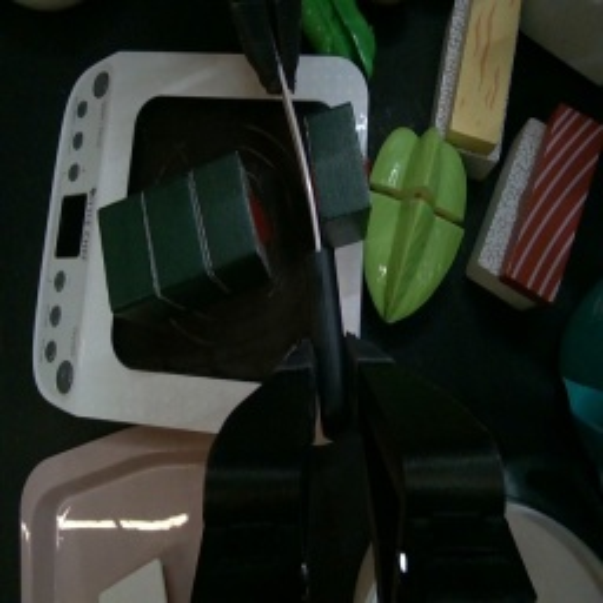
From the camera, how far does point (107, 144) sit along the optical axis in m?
0.197

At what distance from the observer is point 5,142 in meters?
0.242

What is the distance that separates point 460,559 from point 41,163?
282mm

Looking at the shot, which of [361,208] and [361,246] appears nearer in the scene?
[361,208]

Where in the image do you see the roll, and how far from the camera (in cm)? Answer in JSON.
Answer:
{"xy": [201, 227], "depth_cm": 15.1}

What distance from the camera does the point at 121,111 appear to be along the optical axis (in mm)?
198

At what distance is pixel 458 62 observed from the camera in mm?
194

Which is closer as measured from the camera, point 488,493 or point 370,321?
point 488,493

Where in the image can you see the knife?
[302,163]

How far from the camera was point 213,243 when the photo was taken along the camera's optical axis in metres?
0.150

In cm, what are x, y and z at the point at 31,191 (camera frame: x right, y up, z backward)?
(-17.5, 5.2, -23.5)

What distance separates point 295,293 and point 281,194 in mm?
39

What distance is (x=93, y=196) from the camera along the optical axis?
0.196 metres

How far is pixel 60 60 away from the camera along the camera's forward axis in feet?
0.816

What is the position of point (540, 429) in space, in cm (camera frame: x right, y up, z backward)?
(12.7, -5.2, -19.6)

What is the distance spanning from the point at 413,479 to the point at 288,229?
12.7 centimetres

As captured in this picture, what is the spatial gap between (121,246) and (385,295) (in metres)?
0.122

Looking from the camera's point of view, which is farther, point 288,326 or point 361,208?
point 288,326

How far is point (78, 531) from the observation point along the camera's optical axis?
0.666ft
